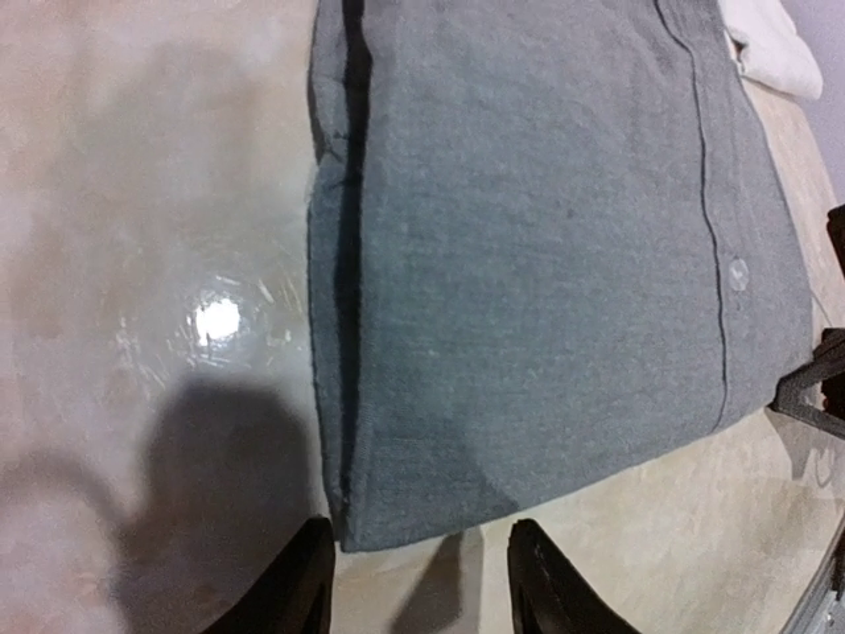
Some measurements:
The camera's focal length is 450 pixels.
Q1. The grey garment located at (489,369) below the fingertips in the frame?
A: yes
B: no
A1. B

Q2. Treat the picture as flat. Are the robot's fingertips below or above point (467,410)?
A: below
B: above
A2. A

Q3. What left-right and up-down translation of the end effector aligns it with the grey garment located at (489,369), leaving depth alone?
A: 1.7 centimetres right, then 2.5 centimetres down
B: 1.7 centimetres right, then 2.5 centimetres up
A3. B

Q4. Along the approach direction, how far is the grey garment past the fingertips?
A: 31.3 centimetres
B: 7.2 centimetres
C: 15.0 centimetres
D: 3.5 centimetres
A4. D

